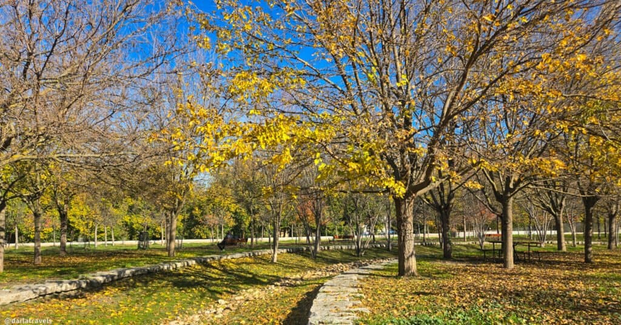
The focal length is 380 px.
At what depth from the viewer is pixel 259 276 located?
14.0m

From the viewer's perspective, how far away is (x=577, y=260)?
14.1 metres

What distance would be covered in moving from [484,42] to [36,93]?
7.04m

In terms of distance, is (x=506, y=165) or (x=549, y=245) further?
(x=549, y=245)

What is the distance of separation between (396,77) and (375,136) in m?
3.03

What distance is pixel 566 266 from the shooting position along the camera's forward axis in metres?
12.0

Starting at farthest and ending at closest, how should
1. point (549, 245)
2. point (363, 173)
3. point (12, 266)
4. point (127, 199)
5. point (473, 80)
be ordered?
point (549, 245) → point (127, 199) → point (12, 266) → point (473, 80) → point (363, 173)

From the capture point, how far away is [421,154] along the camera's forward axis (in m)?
7.02

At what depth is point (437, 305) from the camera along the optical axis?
6.01 m

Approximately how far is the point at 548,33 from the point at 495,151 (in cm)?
392

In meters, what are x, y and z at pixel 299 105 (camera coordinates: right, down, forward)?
(-0.23, -1.26, 8.33)

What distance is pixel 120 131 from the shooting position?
24.3 feet

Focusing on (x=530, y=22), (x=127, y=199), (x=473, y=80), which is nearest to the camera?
(x=530, y=22)

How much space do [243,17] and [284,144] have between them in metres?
2.78

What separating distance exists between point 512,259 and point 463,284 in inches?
177

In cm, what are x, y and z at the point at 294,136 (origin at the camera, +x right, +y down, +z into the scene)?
(-28, -44, 647)

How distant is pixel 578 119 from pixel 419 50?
3656 millimetres

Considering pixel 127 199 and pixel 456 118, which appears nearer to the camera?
pixel 456 118

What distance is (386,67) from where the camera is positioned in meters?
8.91

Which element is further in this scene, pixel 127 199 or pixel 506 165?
pixel 127 199

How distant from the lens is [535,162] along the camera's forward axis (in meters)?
8.09

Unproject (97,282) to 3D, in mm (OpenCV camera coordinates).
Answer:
(-5376, 3044, 9555)

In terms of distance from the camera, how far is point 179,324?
7.73 m
